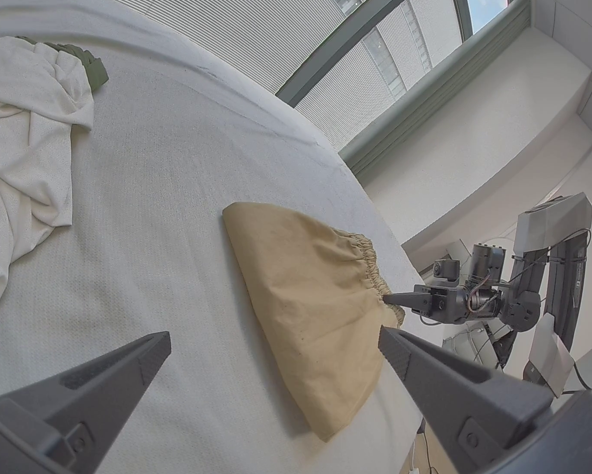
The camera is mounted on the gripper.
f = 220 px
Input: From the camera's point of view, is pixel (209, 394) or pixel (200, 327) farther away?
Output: pixel (200, 327)
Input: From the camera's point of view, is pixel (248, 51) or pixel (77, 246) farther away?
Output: pixel (248, 51)
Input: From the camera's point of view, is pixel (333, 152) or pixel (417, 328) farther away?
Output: pixel (333, 152)
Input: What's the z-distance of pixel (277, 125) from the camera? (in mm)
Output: 677 millimetres
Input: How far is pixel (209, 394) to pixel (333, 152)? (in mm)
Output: 1290 millimetres
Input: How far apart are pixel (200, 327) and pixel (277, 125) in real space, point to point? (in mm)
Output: 674 millimetres
